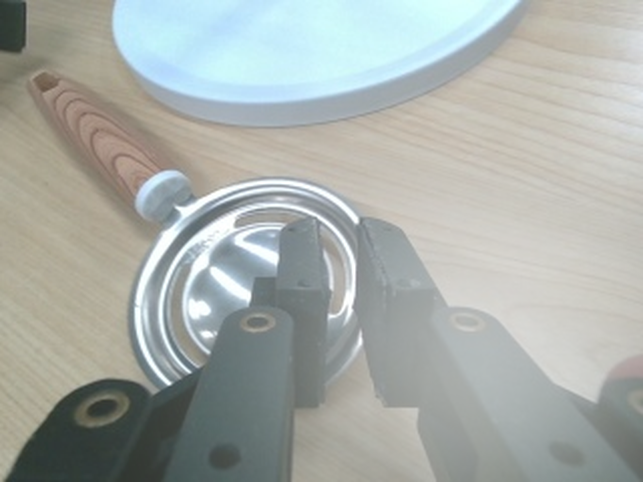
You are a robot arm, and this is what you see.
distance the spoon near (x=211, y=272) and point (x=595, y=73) 152 millimetres
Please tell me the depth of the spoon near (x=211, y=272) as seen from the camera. 126 millimetres
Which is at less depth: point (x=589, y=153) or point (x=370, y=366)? Point (x=370, y=366)
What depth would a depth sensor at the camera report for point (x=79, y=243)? 157 millimetres
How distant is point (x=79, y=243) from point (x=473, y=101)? 154 millimetres
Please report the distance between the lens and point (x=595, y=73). 159 millimetres
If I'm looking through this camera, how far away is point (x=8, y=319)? 145 millimetres
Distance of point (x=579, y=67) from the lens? 162 millimetres
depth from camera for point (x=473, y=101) 162 millimetres
